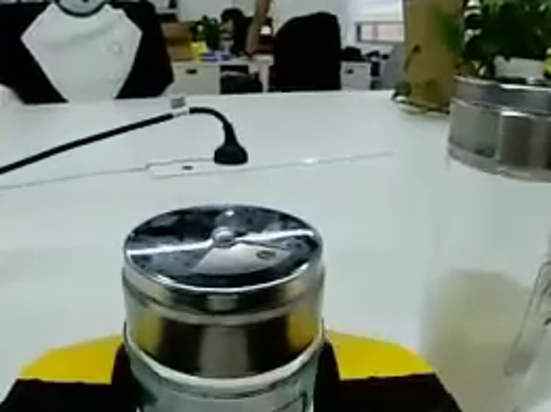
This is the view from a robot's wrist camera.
**Question:** I want to know how far the small seasoning bottle @ (221, 358) is from the camera. Answer in a sentence.
**Answer:** The camera depth at the small seasoning bottle @ (221, 358) is 82 mm.

**Question:** How much distance lies between the small seasoning bottle @ (221, 358) and the potted plant @ (533, 13), point to point? Answer in a sentence.
**Answer:** The real-world distance between the small seasoning bottle @ (221, 358) and the potted plant @ (533, 13) is approximately 835 mm.

**Question:** What margin of depth does point (127, 202) have over point (463, 165)? Answer in a sentence.
**Answer:** The depth of point (127, 202) exceeds that of point (463, 165) by 227 mm.

